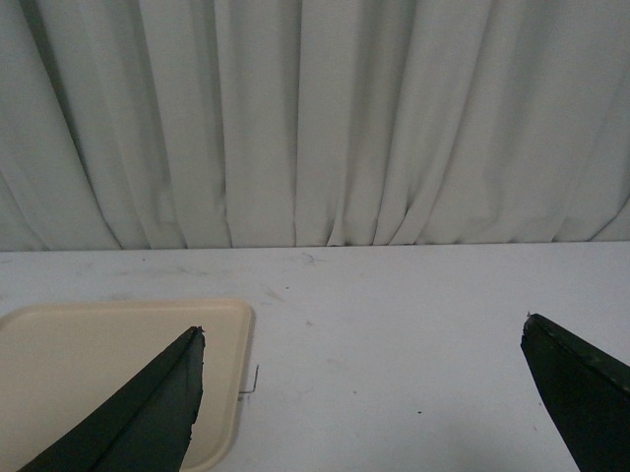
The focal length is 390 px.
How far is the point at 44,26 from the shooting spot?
17.71 inches

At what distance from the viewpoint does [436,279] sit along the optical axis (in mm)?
552

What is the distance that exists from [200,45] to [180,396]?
457mm

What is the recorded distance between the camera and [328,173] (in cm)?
53.5

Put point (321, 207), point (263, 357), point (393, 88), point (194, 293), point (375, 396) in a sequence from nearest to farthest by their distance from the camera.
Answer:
point (375, 396) < point (263, 357) < point (393, 88) < point (194, 293) < point (321, 207)

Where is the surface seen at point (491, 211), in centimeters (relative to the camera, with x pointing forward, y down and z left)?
(58.9, -4.4, -26.6)

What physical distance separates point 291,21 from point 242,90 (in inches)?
3.78

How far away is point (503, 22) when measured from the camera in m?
0.445

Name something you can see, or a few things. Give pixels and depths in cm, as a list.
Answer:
- plate [99,374]: 41.4 cm

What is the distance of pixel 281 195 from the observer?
56.2 centimetres

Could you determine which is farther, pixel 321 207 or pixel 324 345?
pixel 321 207

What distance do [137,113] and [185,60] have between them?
0.314 ft

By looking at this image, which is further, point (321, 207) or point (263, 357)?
point (321, 207)

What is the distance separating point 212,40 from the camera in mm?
447

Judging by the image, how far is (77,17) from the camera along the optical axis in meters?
0.438

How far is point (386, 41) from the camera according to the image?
46.4 centimetres

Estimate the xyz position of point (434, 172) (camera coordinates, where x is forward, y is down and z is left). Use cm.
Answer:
(53.7, -9.4, -16.3)

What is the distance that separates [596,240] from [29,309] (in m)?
0.840
